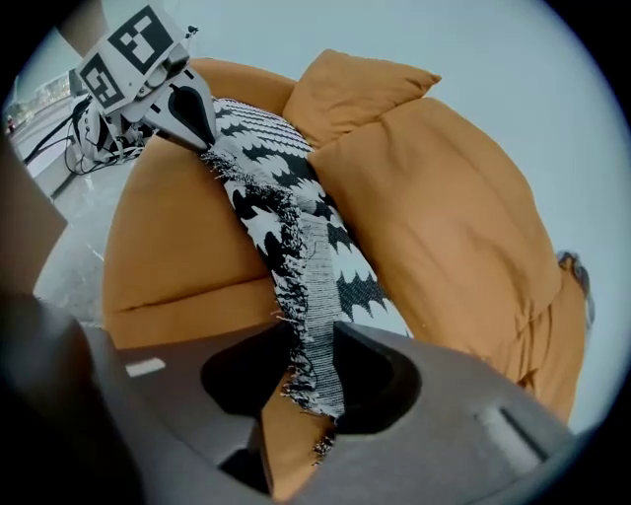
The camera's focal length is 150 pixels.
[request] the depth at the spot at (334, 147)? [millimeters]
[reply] The distance between the lens and the spot at (334, 147) is 246 mm.
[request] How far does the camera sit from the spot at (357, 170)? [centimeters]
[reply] Relative to the camera, the spot at (357, 170) sits at a depth of 20.4 cm.
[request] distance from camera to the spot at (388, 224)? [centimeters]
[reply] Looking through the camera, the spot at (388, 224) is about 16.8 cm away.
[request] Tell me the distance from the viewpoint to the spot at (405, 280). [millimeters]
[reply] The camera sees the spot at (405, 280) at a depth of 153 mm.
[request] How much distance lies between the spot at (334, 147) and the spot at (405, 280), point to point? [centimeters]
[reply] The spot at (334, 147) and the spot at (405, 280) sit about 25.4 cm from each other.
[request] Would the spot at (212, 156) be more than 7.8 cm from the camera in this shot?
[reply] Yep
